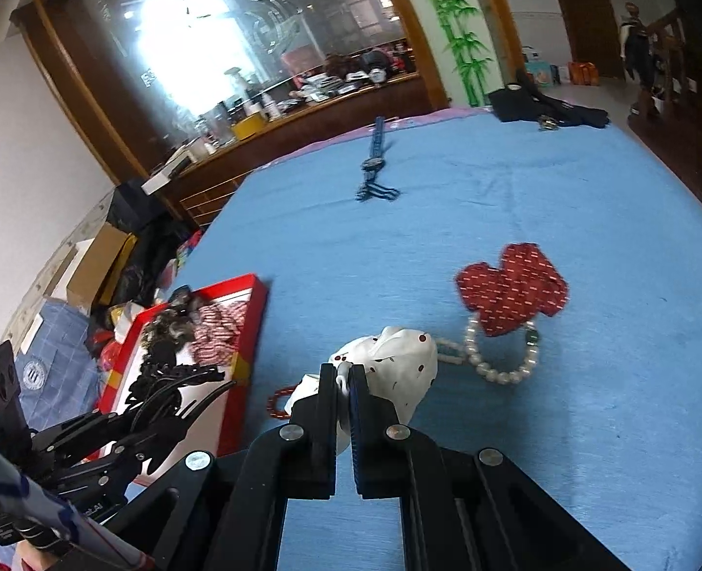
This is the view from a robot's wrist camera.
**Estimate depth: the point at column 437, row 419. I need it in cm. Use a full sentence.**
The point at column 437, row 419 sits 19.5 cm from the camera.

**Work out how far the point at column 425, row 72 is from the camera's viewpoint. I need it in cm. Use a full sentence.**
The point at column 425, row 72 sits 63.8 cm from the camera.

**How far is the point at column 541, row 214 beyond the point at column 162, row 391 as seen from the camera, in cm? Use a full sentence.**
The distance from the camera to the point at column 541, row 214 exceeds that to the point at column 162, row 391 by 12.2 cm.

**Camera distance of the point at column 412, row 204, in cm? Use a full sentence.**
The camera is separated from the point at column 412, row 204 by 38.4 cm.

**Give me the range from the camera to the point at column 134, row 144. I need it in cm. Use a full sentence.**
The camera is separated from the point at column 134, row 144 by 100.1 cm.

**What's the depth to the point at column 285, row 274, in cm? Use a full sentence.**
The point at column 285, row 274 has a depth from the camera of 38.2 cm.

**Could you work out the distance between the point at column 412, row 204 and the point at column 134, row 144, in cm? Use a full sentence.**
The Euclidean distance from the point at column 412, row 204 to the point at column 134, row 144 measures 135.0 cm.

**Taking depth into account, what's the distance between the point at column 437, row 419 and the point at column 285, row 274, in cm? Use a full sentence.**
The point at column 285, row 274 lies at a distance from the point at column 437, row 419 of about 26.3 cm.

